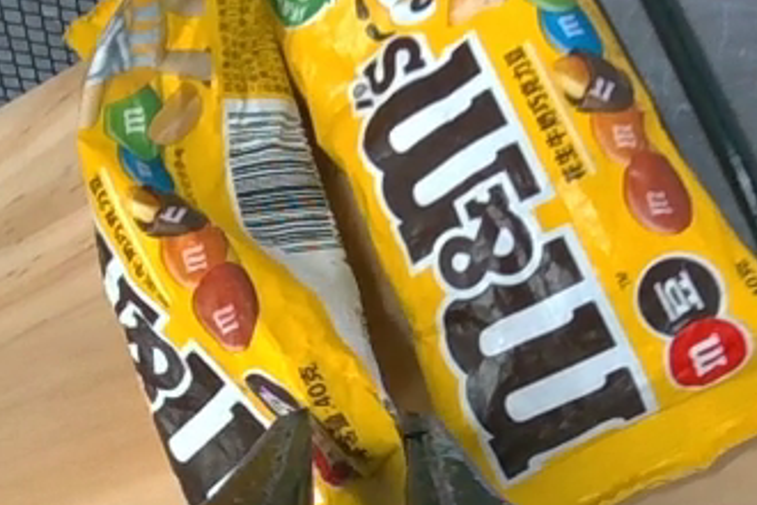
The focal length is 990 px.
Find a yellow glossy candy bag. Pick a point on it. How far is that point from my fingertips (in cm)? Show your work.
Where the fingertips would meet: at (355, 434), depth ≈ 15.0 cm
Yellow glossy candy bag: at (611, 359), depth ≈ 15.3 cm
Forward = object depth - fingertip depth = 15.3 - 15.0 = 0.3 cm
Right of the fingertips ≈ 3.9 cm
Down from the fingertips ≈ -1.1 cm
Straight-line distance = sqrt(forward^2 + right^2 + down^2) = sqrt(0.3^2 + 3.9^2 + (-1.1)^2) = 4.1 cm
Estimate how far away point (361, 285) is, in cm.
17.5
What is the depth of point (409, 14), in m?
0.18
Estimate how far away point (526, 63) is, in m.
0.16
